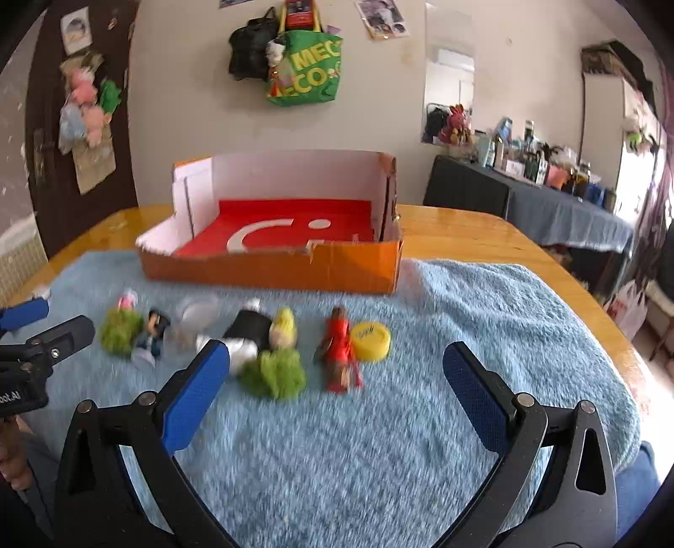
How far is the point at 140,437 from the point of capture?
44 millimetres

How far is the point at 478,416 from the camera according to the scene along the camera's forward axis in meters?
0.072

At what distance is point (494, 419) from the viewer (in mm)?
63

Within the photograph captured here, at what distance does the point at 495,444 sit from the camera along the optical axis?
0.193ft
